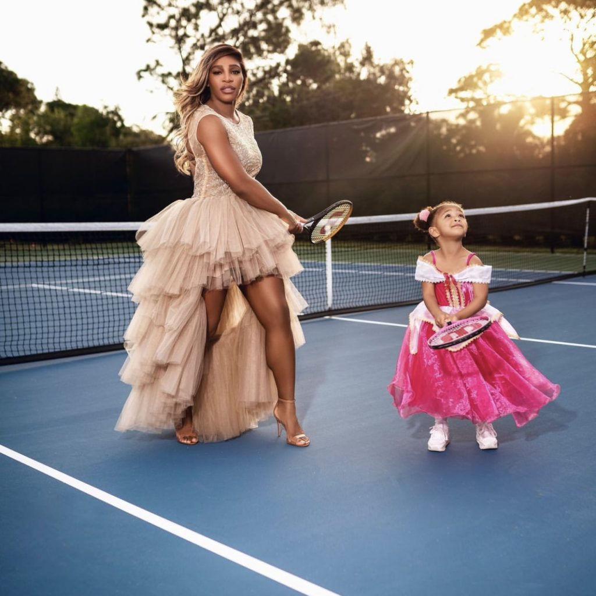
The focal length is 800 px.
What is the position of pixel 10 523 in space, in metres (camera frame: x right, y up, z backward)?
(-0.97, -0.76, -2.68)

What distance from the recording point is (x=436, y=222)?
345 centimetres

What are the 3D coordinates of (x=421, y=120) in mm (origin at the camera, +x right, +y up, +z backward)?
(2335, 3362, -15094)

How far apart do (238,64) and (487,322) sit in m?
1.50

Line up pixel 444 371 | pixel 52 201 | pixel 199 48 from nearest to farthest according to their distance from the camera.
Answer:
pixel 444 371 → pixel 52 201 → pixel 199 48

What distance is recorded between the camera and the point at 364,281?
34.3 ft

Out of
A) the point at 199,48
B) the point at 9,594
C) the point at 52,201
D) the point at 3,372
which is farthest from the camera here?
the point at 199,48

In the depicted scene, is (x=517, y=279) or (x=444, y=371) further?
(x=517, y=279)

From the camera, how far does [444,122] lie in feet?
48.2

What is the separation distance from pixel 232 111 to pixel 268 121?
26.4 meters

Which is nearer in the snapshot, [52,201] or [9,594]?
[9,594]

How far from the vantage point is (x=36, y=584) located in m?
2.25

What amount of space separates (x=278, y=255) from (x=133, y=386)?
0.86m

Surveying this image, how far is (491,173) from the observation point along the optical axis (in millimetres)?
14016

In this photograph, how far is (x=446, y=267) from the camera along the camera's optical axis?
3424mm

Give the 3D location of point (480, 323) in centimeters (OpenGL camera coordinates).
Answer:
(74, -10, -322)

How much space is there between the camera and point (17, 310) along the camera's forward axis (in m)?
8.12

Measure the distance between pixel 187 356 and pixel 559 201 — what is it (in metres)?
11.0

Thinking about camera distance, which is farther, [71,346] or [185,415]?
[71,346]

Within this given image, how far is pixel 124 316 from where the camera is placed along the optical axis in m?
7.70

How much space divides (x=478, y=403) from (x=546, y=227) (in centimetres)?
1071

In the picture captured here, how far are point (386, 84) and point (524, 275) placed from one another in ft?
72.5

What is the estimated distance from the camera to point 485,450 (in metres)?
3.37
